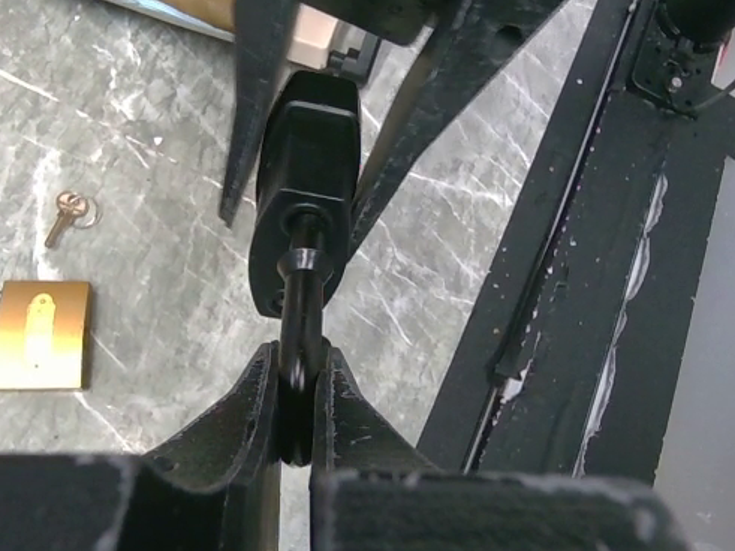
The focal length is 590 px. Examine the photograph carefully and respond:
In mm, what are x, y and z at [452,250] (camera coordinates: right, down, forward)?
(62, -18, 434)

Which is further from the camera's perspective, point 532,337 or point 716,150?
point 716,150

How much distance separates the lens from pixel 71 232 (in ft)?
1.226

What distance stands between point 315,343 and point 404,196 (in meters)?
0.324

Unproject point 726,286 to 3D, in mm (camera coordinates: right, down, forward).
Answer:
(281, 9, 473)

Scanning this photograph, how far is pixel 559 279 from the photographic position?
1.460ft

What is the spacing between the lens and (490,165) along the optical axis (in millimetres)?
467

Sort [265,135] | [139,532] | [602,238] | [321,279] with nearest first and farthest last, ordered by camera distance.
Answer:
[139,532] < [321,279] < [265,135] < [602,238]

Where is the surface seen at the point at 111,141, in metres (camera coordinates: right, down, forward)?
(-0.180, -0.094, 0.402)

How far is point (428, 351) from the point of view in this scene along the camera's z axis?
403 mm

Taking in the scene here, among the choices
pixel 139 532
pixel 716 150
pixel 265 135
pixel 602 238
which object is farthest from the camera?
pixel 716 150

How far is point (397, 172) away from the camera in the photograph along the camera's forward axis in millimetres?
162

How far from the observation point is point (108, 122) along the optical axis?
15.99 inches

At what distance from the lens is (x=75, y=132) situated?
0.398 meters

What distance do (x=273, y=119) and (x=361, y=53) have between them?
308mm

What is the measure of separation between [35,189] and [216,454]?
36.9cm

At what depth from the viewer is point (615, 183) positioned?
0.486 meters

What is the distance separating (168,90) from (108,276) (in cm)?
14.9

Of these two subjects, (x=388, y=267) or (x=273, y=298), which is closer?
(x=273, y=298)

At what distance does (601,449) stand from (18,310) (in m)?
0.384

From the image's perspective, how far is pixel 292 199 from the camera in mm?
139

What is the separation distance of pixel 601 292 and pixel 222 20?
1.086ft

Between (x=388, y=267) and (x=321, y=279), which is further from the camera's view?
(x=388, y=267)
